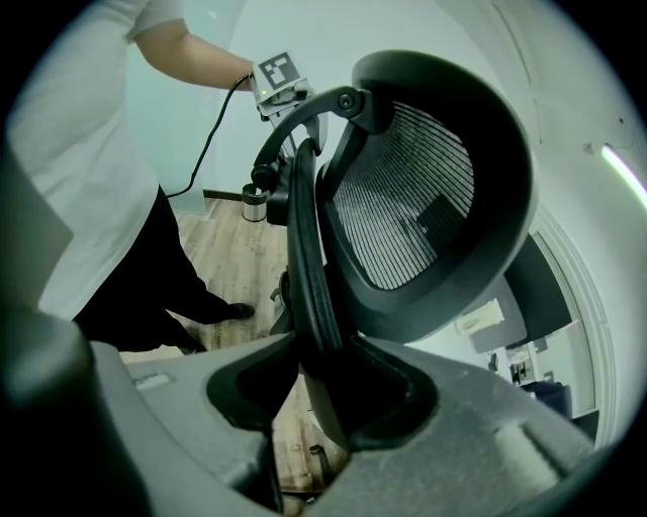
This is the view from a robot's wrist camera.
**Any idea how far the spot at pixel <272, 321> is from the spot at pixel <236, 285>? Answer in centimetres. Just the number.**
39.8

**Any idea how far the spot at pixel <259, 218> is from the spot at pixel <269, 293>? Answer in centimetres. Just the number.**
82.8

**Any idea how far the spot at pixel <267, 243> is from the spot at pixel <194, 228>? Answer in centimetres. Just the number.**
73.7

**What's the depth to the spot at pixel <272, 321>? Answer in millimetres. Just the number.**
1023

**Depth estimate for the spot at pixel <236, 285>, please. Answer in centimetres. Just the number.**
106.8

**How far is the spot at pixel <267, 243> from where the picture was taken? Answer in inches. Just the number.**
54.8

